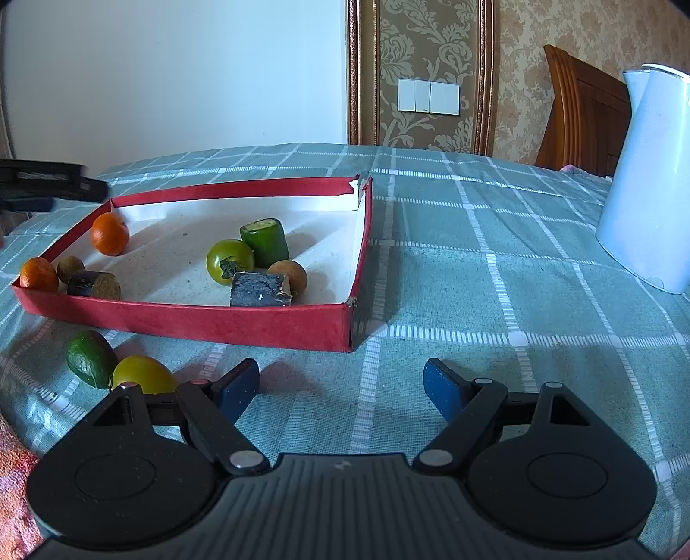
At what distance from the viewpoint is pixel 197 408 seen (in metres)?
0.073

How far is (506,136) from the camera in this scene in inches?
32.96

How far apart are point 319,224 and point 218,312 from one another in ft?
0.518

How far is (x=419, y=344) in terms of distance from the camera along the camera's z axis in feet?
0.583

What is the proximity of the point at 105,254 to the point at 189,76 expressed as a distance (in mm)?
717

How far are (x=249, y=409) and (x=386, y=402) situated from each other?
0.219 feet

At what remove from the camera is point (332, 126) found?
81.9cm

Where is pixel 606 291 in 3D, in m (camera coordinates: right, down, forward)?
(0.230, 0.004, 0.211)

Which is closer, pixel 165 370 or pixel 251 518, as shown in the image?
pixel 251 518

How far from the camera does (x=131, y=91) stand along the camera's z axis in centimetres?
66.0

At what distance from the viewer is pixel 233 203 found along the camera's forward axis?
314 millimetres

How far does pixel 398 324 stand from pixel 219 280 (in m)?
0.123

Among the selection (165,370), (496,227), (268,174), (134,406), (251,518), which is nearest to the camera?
(251,518)

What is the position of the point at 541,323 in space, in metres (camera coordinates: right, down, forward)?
(0.135, 0.025, 0.187)

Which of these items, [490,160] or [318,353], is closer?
[318,353]

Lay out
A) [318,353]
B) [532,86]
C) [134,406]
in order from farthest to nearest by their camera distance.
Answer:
[532,86] → [318,353] → [134,406]

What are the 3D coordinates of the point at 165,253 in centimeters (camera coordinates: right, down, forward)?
(-16.0, -3.0, 26.1)

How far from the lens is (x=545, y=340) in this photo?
17.4 centimetres

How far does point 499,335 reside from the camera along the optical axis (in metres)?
0.181

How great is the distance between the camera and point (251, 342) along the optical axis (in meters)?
0.173

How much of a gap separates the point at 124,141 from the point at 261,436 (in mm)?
1010

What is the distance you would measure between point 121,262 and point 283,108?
2.294 feet

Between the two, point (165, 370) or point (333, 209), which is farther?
point (333, 209)
